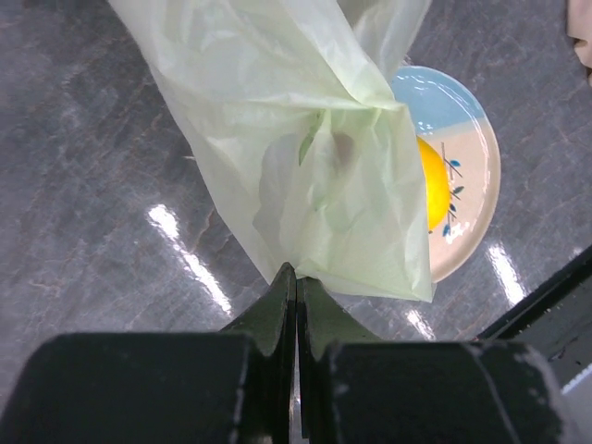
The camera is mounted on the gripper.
### the depth at the surface at 350,240? Don't use digits.
One hundred twenty-four millimetres.

### the depth at the surface at 87,50? Don't use digits.
Two hundred fifty-nine millimetres.

### the depth at the surface at 32,304? Don't use digits.
Two hundred eighty-one millimetres.

### the depth at the surface at 394,310? Don't use digits.
Three hundred seventy-two millimetres.

### the depth at the surface at 63,136? Don't use digits.
Two hundred sixty-five millimetres.

### the depth at the surface at 458,15? Don't use digits.
Three hundred thirty-one millimetres.

### So how far away from us is the surface at 29,152 in this picture? Don't use digits.
Two hundred sixty-one millimetres.

